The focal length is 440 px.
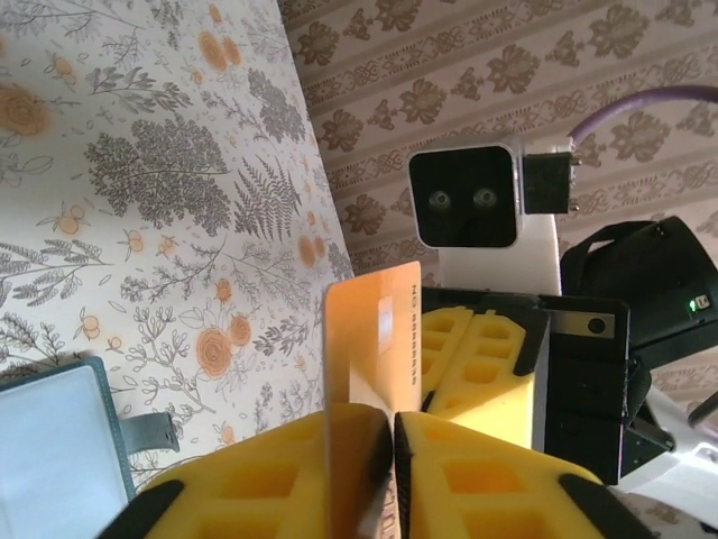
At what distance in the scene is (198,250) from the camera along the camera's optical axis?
0.36 m

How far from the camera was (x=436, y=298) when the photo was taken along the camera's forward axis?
0.599 ft

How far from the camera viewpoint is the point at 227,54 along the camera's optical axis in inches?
18.49

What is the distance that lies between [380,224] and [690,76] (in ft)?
1.49

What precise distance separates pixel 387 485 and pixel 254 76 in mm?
525

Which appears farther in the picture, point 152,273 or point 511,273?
point 152,273

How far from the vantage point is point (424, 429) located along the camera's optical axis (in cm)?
8.0

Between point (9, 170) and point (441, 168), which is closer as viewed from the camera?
point (441, 168)

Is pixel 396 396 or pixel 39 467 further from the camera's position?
pixel 39 467

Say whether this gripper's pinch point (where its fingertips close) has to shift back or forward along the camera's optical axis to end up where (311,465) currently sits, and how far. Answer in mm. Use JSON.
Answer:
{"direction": "back", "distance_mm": 26}

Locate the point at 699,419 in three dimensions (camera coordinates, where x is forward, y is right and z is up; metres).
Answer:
(0.287, 0.223, -0.099)

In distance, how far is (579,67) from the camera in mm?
585

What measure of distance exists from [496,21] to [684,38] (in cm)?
23.3

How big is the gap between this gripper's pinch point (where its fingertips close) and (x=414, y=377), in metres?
0.02

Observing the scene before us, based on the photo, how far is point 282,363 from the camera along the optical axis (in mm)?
438

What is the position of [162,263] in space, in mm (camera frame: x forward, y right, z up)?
(320, -148, 5)

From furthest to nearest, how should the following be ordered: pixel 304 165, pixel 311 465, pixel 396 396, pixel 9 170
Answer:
pixel 304 165 > pixel 9 170 > pixel 396 396 > pixel 311 465

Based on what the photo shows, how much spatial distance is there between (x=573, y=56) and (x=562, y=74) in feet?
0.08

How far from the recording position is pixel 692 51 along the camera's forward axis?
21.38 inches

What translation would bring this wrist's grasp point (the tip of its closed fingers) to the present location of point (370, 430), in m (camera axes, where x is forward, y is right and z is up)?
(-0.015, 0.000, 0.005)

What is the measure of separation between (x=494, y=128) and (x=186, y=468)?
25.67 inches

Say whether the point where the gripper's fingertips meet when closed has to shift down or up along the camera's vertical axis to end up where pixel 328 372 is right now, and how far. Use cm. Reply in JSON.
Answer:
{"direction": "up", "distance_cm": 2.0}

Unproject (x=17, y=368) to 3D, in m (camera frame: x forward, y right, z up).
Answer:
(0.217, -0.173, -0.049)

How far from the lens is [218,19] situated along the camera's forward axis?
46.9cm

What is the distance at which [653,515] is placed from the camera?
0.53 metres

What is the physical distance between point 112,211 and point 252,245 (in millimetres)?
158

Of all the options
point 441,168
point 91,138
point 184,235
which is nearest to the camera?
point 441,168
